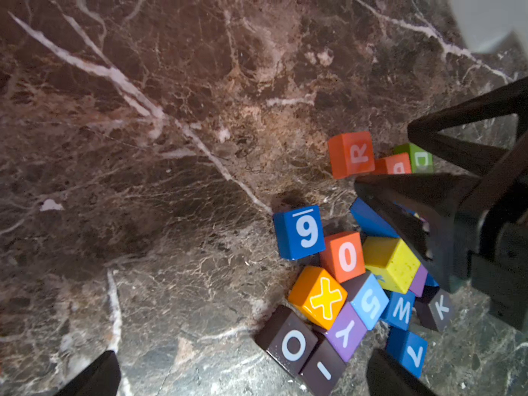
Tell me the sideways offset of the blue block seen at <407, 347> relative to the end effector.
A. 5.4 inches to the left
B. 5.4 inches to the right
B
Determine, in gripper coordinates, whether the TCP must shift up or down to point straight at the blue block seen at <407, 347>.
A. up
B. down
B
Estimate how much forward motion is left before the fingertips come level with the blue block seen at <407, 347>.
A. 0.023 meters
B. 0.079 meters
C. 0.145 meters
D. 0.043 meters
B
